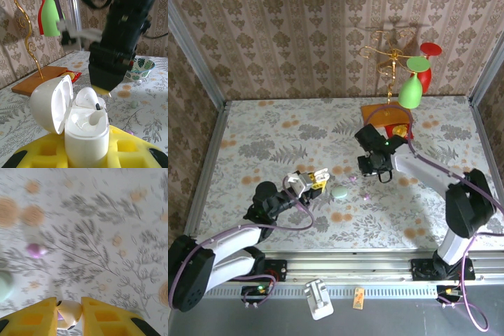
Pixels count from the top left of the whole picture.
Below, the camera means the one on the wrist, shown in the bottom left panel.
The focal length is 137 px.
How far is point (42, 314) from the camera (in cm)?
7.0
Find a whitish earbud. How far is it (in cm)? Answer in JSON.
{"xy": [69, 313], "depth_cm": 8.6}
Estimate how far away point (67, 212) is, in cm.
18.5
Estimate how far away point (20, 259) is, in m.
0.195
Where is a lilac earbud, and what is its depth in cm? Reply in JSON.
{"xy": [34, 250], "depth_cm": 17.9}
